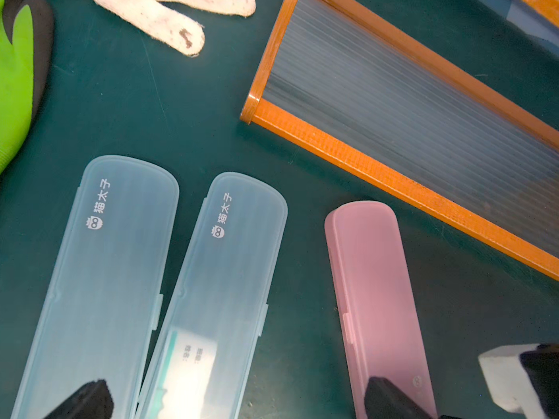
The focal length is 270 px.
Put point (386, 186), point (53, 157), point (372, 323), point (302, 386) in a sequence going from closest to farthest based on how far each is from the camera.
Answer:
point (53, 157), point (302, 386), point (372, 323), point (386, 186)

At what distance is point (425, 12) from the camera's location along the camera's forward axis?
1.333 ft

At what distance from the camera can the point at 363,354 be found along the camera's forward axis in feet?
0.784

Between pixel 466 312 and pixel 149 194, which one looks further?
pixel 466 312

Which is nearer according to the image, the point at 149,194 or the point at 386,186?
the point at 149,194

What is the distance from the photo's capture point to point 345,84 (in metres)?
0.311

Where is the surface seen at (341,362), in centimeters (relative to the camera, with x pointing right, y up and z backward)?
(5.4, -13.1, -24.5)

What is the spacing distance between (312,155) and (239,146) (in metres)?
0.077

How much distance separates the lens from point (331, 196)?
11.13 inches

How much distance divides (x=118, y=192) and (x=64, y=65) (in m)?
0.122

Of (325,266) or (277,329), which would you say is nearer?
(277,329)

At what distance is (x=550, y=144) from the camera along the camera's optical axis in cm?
41.6

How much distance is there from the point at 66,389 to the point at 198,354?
9.4 cm

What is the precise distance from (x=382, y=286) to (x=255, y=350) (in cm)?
13.1

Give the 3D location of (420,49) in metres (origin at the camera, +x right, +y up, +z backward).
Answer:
(0.158, 0.171, -0.353)

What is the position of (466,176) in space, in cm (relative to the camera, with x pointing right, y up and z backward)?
(21.0, 3.4, -34.9)

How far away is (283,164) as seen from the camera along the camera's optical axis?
270 millimetres

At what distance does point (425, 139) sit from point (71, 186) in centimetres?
36.3

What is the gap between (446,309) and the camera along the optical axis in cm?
30.6

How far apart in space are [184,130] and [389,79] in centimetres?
24.0

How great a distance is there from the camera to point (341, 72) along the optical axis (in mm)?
312

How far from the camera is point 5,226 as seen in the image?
16.8 centimetres

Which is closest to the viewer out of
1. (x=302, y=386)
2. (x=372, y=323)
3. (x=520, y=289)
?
(x=302, y=386)
